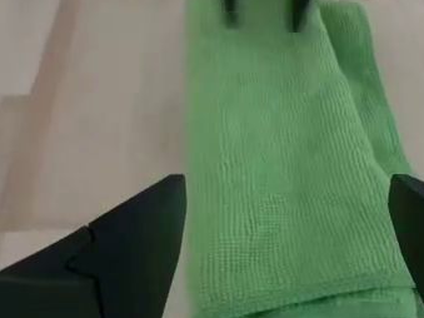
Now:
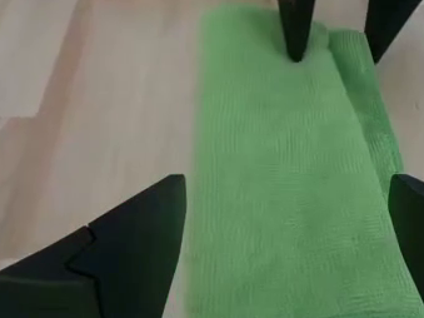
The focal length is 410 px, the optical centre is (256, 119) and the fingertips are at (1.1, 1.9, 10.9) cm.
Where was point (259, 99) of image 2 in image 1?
[250, 75]
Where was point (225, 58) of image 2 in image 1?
[218, 32]
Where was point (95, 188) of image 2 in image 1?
[92, 164]
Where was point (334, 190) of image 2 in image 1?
[325, 162]
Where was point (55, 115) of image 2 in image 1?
[49, 93]
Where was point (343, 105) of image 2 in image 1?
[338, 74]
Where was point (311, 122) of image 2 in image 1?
[303, 96]
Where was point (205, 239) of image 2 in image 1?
[204, 212]
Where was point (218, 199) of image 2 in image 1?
[214, 174]
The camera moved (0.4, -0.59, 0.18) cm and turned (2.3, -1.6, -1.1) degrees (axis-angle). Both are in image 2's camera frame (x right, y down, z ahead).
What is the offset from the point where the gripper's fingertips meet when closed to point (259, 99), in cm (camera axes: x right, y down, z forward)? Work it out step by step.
In image 1: (250, 75)
Lens distortion: small
With the camera's turn undone = (250, 75) rotated by (-2.3, 1.6, 1.1) degrees = (262, 92)
Parallax in y = 92 − 99 = -7 px, too small to triangulate
Depth ≈ 23.1 cm
Right of the camera = (x − centre x) × depth / focal length = (259 − 256) × 23.1 / 410 = 0.2 cm
Down from the camera = (y − centre y) × depth / focal length = (99 − 119) × 23.1 / 410 = -1.1 cm
From the fingertips = (right, down, depth) − fingertips = (0.2, -1.1, 23.1) − (1.1, 1.9, 10.9) = (-0.9, -3.0, 12.2) cm
Would closing now pinch that exact spot? no
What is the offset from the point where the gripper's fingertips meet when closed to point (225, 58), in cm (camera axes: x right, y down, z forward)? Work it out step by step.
In image 1: (218, 32)
Lens distortion: small
With the camera's turn undone = (218, 32) rotated by (-2.3, 1.6, 1.1) degrees = (231, 49)
Parallax in y = 49 − 58 = -9 px, too small to triangulate
Depth ≈ 25.0 cm
Right of the camera = (x − centre x) × depth / focal length = (225 − 256) × 25.0 / 410 = -1.9 cm
Down from the camera = (y − centre y) × depth / focal length = (58 − 119) × 25.0 / 410 = -3.7 cm
From the fingertips = (right, down, depth) − fingertips = (-1.9, -3.7, 25.0) − (1.1, 1.9, 10.9) = (-3.0, -5.6, 14.1) cm
Would closing now pinch that exact spot? no
